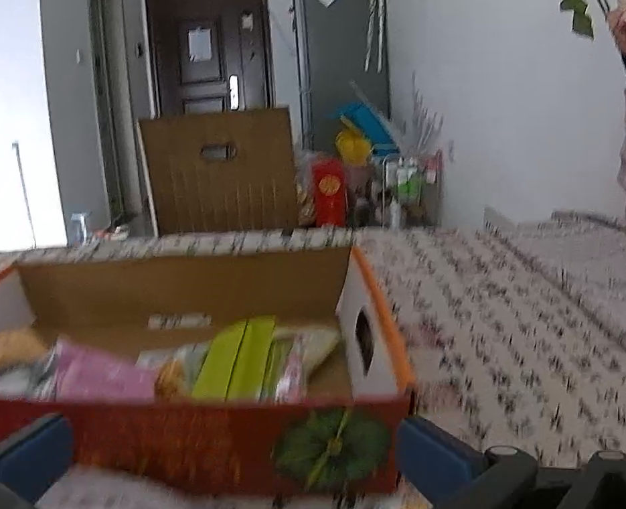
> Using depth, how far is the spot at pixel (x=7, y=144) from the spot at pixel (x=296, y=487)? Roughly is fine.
around 298 cm
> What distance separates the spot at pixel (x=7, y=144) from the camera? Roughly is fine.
around 250 cm
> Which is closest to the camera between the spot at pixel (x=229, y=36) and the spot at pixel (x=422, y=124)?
the spot at pixel (x=422, y=124)
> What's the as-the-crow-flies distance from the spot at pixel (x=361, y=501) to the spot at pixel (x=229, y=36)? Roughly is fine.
around 485 cm
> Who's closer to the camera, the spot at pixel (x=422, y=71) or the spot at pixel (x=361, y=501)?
the spot at pixel (x=361, y=501)
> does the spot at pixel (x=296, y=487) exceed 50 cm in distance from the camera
no
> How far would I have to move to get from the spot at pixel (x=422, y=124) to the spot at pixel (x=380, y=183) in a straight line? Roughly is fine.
around 40 cm
